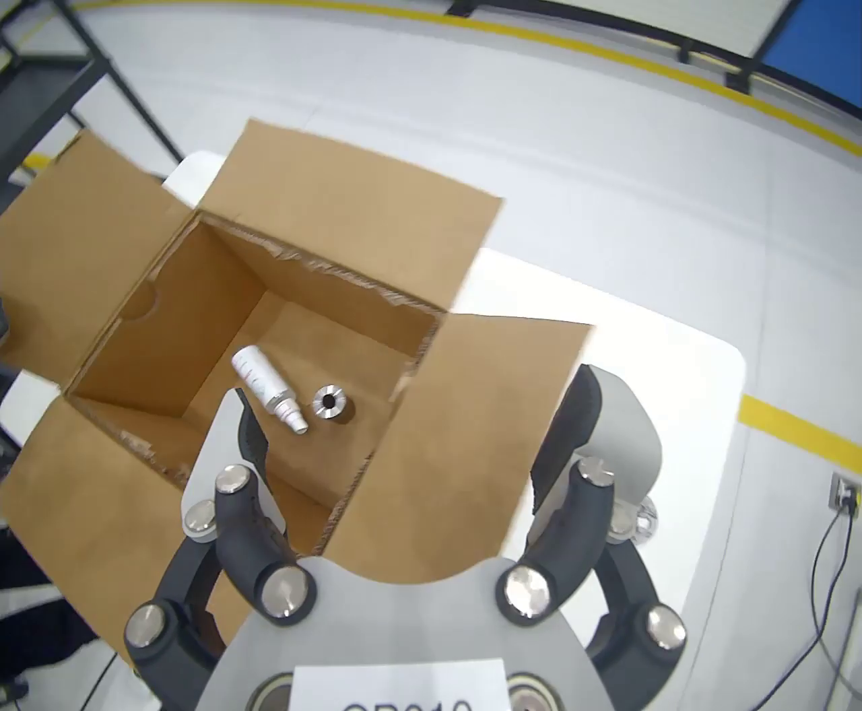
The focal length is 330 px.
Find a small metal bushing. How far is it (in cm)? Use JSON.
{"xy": [330, 403], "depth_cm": 37.6}
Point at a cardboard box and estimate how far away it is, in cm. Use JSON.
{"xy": [330, 255], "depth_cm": 30.4}
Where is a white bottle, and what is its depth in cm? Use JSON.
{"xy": [250, 361], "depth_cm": 39.9}
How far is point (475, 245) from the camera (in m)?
0.29
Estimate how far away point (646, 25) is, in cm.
147.8
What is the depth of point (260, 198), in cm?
32.7
